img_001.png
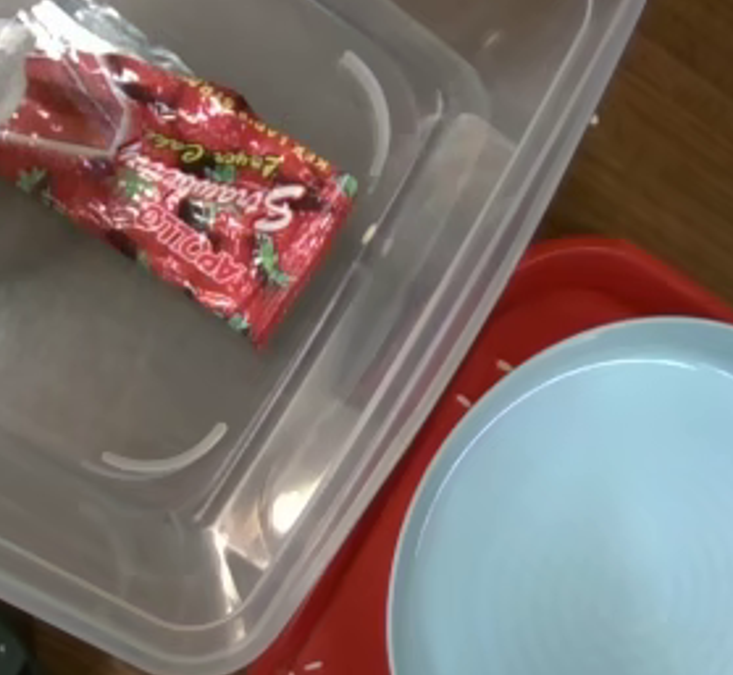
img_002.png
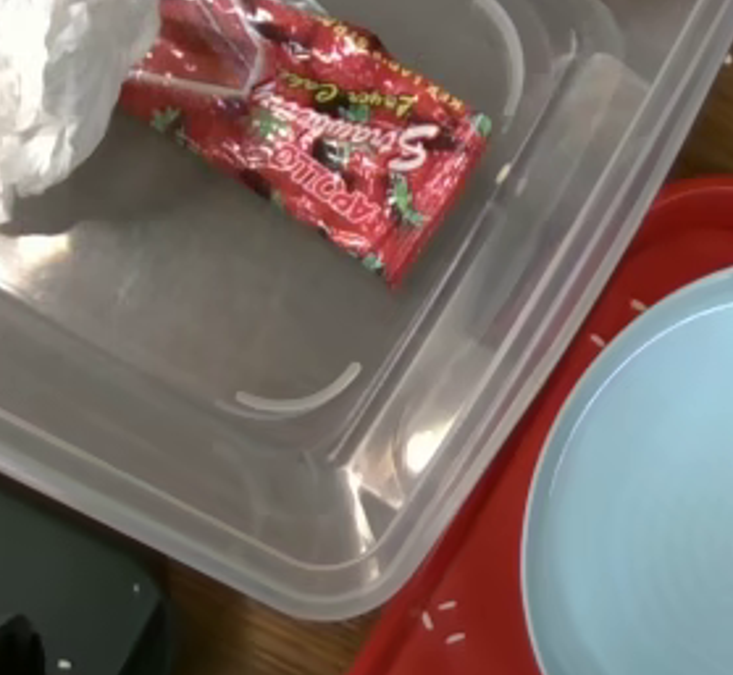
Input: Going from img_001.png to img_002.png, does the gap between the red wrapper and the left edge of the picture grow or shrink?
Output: grow
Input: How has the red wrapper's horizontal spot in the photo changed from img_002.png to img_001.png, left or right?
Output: left
